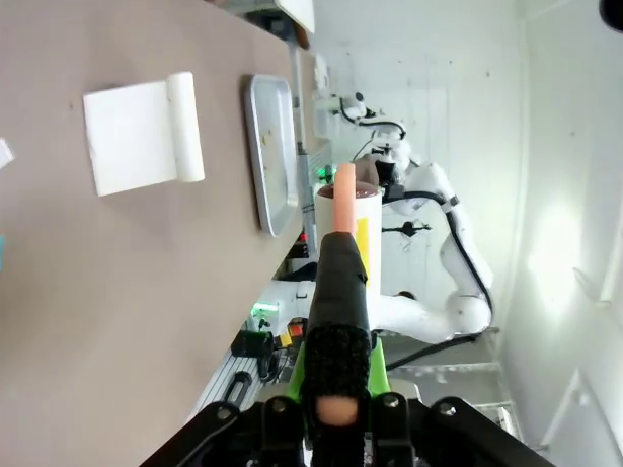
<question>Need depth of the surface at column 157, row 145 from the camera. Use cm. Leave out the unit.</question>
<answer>33.6</answer>
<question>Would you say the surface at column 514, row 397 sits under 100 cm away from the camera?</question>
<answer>No.</answer>
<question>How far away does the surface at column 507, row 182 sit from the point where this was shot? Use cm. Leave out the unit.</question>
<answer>349.2</answer>
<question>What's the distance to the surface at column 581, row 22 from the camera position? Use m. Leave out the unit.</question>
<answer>1.775</answer>
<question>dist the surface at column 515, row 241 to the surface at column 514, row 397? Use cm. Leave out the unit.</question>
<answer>173.4</answer>
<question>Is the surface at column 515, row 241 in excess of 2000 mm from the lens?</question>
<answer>Yes.</answer>
